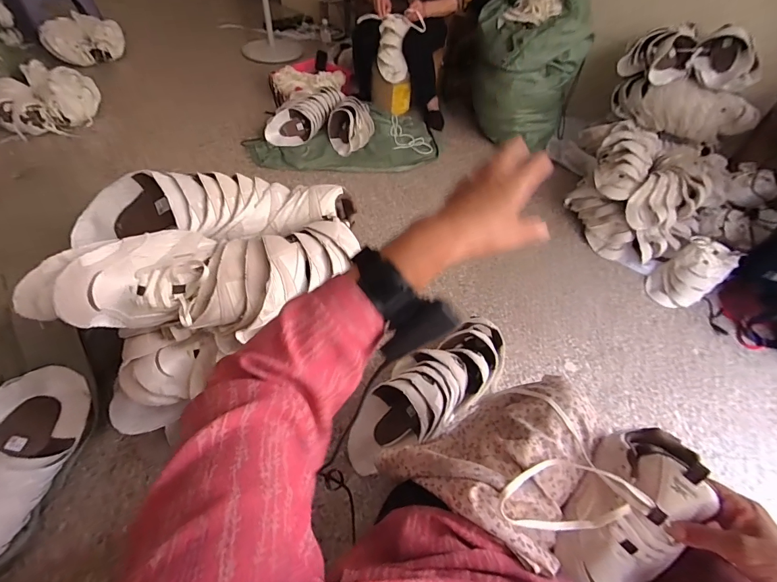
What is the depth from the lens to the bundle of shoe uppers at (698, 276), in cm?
132.6
